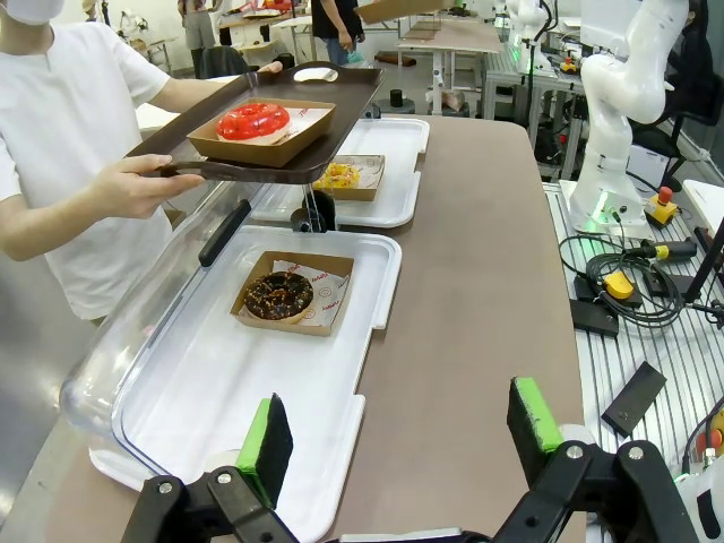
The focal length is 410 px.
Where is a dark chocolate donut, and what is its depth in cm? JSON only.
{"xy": [279, 294], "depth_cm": 54.2}
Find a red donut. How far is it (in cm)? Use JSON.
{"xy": [252, 123], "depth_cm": 46.5}
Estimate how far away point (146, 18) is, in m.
3.733
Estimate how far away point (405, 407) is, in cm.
44.4
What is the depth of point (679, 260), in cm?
77.1
